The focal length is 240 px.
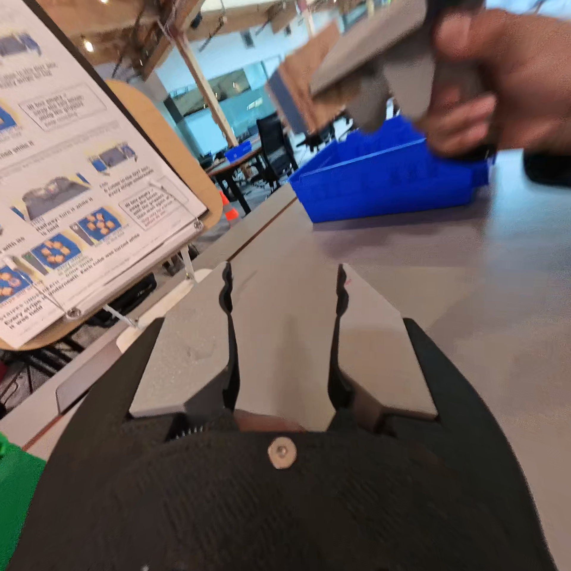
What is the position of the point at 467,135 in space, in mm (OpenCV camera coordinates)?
(134, -111, 177)

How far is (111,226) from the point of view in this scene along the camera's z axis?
1.050 ft

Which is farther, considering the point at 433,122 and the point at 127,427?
the point at 433,122

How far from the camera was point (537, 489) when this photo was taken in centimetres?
12.4

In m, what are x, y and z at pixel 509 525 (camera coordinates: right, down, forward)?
(0.041, 0.044, 0.044)

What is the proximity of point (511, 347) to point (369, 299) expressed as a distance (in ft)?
0.518

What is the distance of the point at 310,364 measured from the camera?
0.242 metres

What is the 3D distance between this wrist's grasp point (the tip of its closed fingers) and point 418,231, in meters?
0.262

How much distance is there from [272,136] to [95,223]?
306.6 cm

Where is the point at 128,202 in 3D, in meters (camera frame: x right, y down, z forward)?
(-0.218, -0.115, 0.332)

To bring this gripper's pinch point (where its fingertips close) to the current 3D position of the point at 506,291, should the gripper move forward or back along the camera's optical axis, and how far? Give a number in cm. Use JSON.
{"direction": "forward", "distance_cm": 6.0}

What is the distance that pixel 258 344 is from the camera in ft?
0.974

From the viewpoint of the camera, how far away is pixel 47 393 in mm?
437

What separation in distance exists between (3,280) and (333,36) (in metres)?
0.385

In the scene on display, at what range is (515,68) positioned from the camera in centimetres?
15.0

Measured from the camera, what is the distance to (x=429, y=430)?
0.189ft

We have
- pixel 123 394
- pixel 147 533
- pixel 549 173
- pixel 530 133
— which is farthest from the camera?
pixel 549 173

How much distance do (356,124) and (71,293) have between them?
0.357m

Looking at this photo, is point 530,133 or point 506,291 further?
point 506,291

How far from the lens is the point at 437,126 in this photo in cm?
18.0

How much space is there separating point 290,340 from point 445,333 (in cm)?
15.3

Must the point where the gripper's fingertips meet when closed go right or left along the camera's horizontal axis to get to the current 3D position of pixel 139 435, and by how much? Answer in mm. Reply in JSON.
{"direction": "left", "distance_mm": 34}

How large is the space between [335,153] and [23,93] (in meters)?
0.512

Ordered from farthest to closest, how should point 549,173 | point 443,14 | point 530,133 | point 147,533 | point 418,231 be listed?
1. point 418,231
2. point 549,173
3. point 530,133
4. point 443,14
5. point 147,533

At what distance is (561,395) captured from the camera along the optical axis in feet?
0.482

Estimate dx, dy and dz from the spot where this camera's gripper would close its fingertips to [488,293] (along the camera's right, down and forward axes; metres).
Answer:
(0.185, 0.022, 0.065)

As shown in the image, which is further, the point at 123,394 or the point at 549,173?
the point at 549,173
